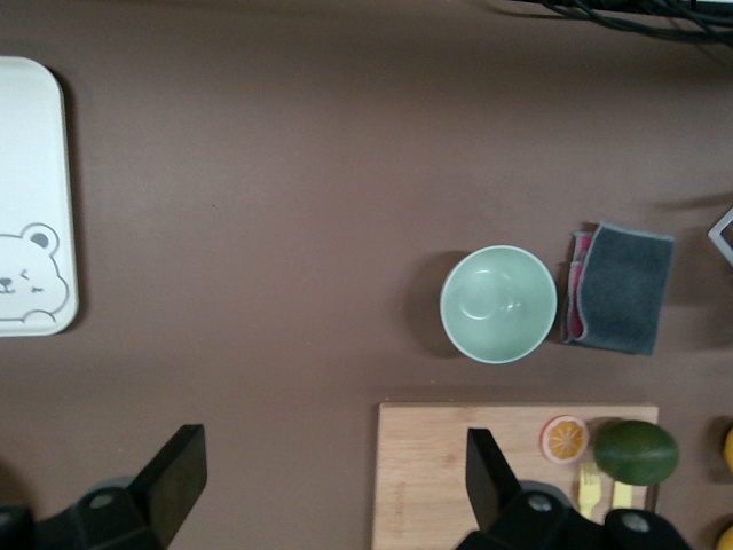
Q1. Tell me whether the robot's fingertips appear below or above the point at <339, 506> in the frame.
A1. Above.

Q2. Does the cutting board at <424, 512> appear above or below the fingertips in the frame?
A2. Below.

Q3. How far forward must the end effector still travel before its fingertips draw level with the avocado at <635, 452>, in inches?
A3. Around 10.8 in.

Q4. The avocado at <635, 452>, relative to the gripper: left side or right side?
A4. Right.

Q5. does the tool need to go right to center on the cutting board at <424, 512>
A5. Yes.

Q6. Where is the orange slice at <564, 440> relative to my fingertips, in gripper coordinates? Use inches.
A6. 9.3 in right, 6.5 in down and 12.6 in forward.

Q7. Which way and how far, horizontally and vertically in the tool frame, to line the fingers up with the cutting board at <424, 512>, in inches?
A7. 3.0 in right and 9.7 in down.

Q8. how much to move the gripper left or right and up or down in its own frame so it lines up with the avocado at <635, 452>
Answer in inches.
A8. 11.4 in right and 6.1 in down.

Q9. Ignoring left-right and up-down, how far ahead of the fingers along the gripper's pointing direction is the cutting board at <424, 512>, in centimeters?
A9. Around 31.0 cm.

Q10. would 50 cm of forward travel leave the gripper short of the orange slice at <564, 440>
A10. No.

